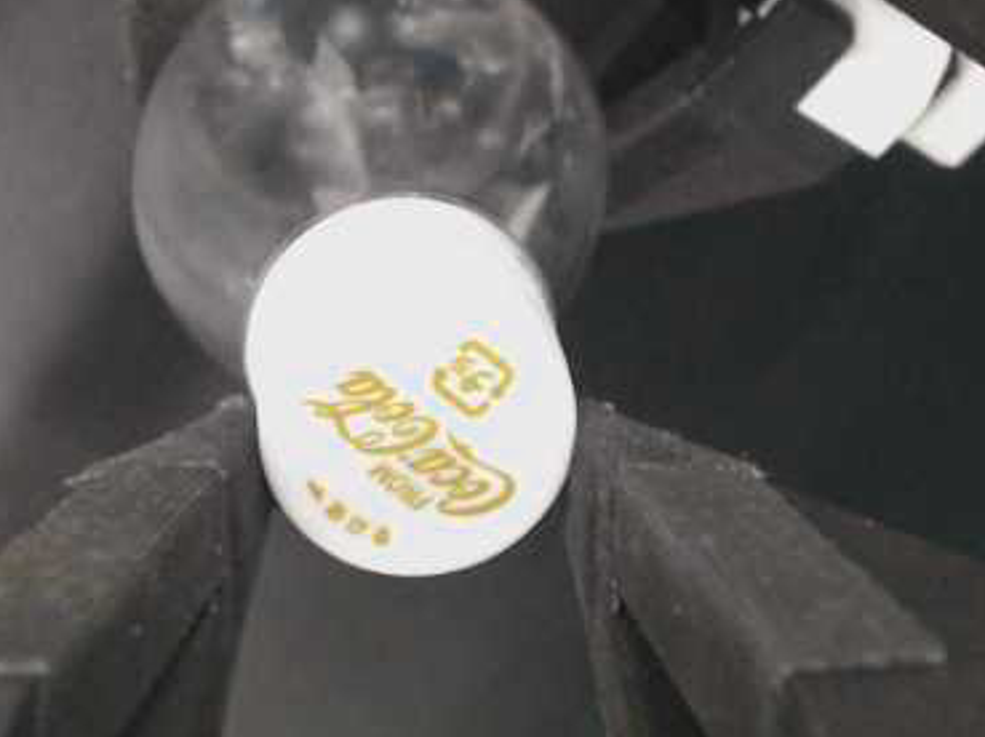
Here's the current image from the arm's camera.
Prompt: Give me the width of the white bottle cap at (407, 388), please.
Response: 2.8 cm

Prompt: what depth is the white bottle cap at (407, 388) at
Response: 15.2 cm

